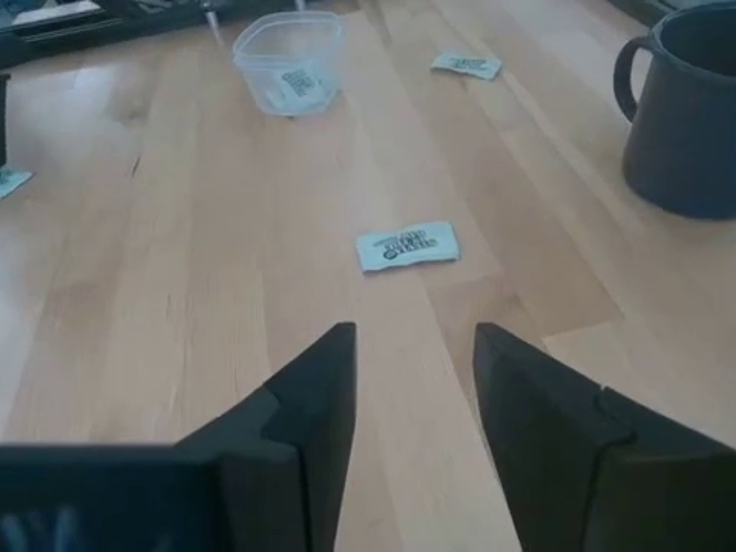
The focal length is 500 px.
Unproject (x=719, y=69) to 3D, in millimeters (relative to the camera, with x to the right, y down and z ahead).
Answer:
(223, -131, 313)

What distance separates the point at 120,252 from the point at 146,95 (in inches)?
9.05

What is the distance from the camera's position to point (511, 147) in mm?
368

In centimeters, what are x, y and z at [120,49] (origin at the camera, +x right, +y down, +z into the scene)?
(-29.0, -26.5, 58.0)

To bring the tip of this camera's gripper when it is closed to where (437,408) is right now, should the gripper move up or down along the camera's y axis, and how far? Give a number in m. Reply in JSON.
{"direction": "down", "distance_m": 0.045}

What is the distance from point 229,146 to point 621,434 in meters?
0.402

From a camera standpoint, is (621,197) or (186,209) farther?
(186,209)

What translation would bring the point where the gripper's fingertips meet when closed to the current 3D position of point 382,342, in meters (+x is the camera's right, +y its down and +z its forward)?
(-0.003, 0.017, 0.157)

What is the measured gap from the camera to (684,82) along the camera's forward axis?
10.10 inches

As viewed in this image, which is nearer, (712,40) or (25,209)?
(712,40)

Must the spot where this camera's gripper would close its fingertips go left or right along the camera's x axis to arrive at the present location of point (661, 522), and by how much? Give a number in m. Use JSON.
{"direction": "right", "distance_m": 0.018}

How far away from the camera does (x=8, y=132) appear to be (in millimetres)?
475

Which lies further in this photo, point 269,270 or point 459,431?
point 269,270

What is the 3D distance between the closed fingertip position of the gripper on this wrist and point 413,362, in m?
0.150

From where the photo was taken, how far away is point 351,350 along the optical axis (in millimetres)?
96

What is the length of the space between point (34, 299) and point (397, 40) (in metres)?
0.404

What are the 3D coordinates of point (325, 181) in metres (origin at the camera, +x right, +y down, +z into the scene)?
(-0.031, -0.069, 0.366)

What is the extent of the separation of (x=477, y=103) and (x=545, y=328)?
0.229 meters

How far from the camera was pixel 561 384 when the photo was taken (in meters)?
0.076

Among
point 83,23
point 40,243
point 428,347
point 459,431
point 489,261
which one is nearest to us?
point 459,431

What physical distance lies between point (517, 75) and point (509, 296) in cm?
25.2

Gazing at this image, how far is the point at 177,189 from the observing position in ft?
1.246

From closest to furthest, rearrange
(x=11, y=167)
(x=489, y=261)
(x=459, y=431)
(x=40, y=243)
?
(x=459, y=431) < (x=489, y=261) < (x=40, y=243) < (x=11, y=167)

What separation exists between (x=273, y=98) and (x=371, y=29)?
0.188 metres

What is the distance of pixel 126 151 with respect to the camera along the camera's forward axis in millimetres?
426

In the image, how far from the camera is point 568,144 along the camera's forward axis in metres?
0.363

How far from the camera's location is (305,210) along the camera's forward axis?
34.6cm
